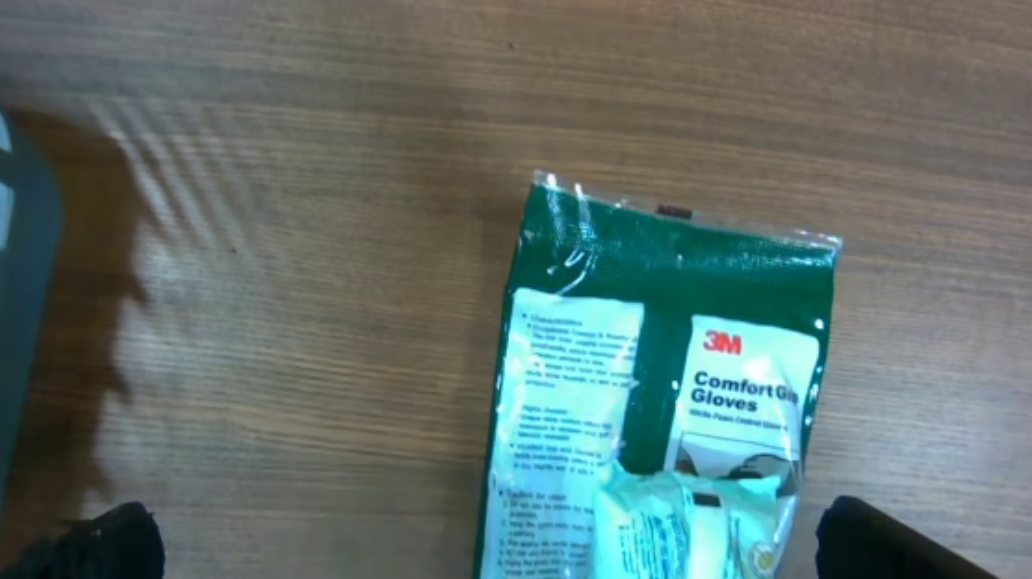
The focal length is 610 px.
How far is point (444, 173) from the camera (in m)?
0.25
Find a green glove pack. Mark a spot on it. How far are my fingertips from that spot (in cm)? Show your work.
Where the fingertips would meet: at (500, 535), depth ≈ 9.5 cm
Green glove pack: at (670, 308), depth ≈ 23.5 cm
Forward = object depth - fingertip depth = 23.5 - 9.5 = 14.0 cm
Right of the fingertips ≈ 6.5 cm
Down from the fingertips ≈ -3.9 cm
Total distance = √(forward² + right² + down²) = √(14.0² + 6.5² + (-3.9)²) = 15.9 cm
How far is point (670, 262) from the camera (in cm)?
23.4
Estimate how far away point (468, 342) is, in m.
0.24
